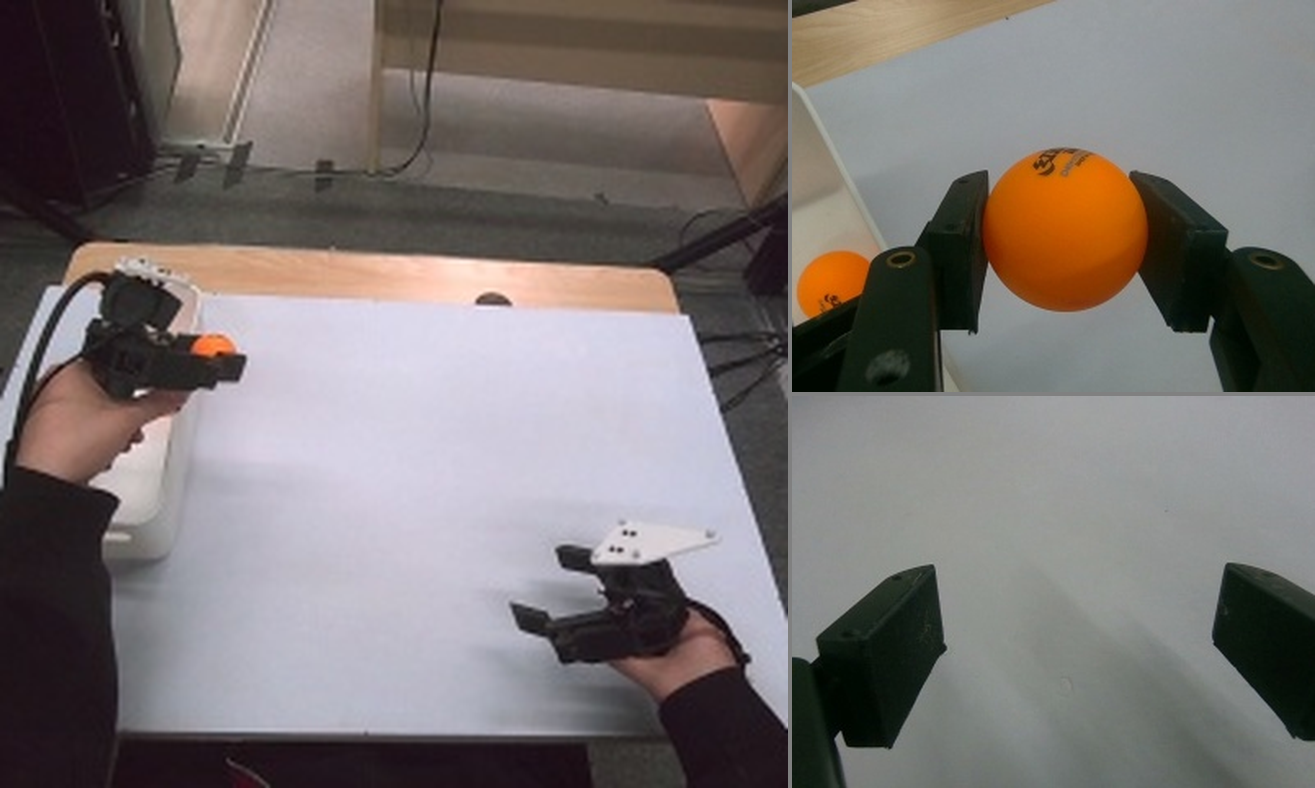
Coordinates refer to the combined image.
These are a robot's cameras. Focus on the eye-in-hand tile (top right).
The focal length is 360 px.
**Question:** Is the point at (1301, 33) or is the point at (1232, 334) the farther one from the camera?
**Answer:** the point at (1301, 33)

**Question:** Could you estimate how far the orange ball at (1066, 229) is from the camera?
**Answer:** about 7.9 centimeters

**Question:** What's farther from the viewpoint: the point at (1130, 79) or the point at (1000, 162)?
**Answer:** the point at (1130, 79)

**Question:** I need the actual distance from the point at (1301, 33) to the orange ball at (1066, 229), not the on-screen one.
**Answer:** about 47.5 centimeters

